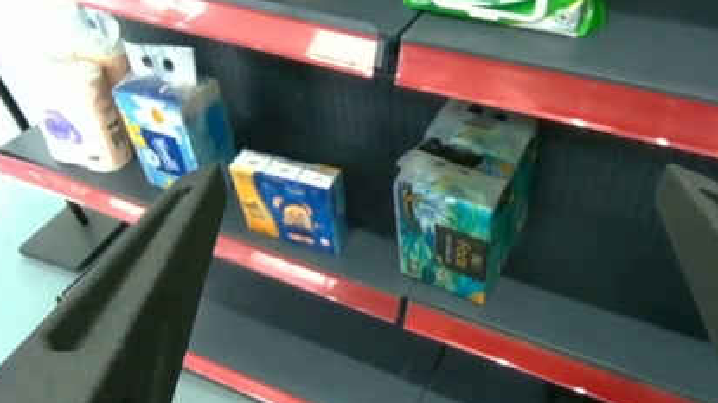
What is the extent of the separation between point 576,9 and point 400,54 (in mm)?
165

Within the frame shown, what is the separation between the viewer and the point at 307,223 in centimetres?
83.6

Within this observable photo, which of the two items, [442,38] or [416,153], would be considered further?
[416,153]

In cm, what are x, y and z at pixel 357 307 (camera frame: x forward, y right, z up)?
(83.2, -0.1, -15.4)

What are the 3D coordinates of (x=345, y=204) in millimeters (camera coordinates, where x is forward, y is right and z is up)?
(845, -19, -6)

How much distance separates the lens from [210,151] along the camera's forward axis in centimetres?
90.6

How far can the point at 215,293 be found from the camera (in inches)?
49.22

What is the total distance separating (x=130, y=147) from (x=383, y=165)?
1.430 feet

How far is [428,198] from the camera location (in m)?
0.700

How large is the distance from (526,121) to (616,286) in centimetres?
27.4

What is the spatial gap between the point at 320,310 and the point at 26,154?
613mm

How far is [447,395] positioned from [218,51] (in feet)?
2.476

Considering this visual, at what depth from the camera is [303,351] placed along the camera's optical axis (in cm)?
113.8

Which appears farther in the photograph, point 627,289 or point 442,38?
point 627,289

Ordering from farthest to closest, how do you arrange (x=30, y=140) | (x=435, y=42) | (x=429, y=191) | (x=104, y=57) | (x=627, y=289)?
(x=30, y=140), (x=104, y=57), (x=627, y=289), (x=429, y=191), (x=435, y=42)

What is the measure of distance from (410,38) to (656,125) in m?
0.230

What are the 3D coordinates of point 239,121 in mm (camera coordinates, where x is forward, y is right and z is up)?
(1090, -221, 148)

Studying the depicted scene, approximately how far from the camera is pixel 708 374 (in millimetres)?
695

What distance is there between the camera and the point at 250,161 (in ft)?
2.688

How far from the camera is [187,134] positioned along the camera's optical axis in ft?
2.805

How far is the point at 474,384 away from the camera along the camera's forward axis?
3.524ft

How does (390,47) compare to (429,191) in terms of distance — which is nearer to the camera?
(390,47)

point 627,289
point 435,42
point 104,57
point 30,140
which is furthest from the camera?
point 30,140
